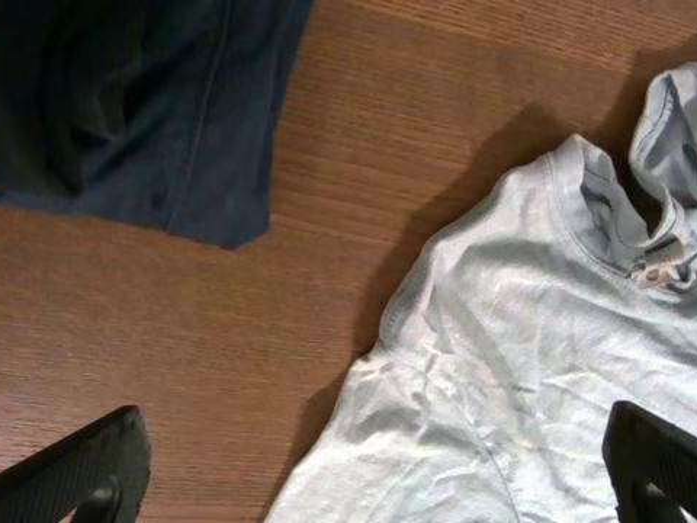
Question: What's the difference between how far point (469, 395) is and how far point (128, 128) is from the camera?
(A) 4.8 centimeters
(B) 17.3 centimeters
(C) 11.3 centimeters
(D) 7.4 centimeters
Answer: D

Question: What's the depth of point (307, 453) in this frame?
(A) 34.6 centimeters
(B) 23.4 centimeters
(C) 10.8 centimeters
(D) 15.9 centimeters
Answer: B

Question: What depth would a depth sensor at the camera report for point (430, 246)?
(A) 8.4 centimeters
(B) 36.4 centimeters
(C) 22.3 centimeters
(D) 13.7 centimeters
Answer: C

Question: What distance separates point (270, 424) from the camera?
(A) 5.3 centimeters
(B) 23.5 centimeters
(C) 11.2 centimeters
Answer: B

